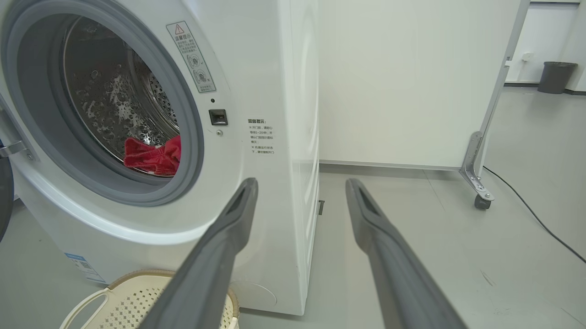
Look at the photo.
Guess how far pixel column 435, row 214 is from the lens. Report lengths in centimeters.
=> It's about 73.1 centimeters away.
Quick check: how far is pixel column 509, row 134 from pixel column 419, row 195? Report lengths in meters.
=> Just about 0.924 meters.
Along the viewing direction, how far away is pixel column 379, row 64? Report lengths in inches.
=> 28.3 inches or so.
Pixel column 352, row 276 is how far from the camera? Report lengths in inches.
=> Looks like 21.9 inches.
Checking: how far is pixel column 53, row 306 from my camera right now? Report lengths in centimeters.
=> Maybe 50.6 centimeters.
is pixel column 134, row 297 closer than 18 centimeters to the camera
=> no
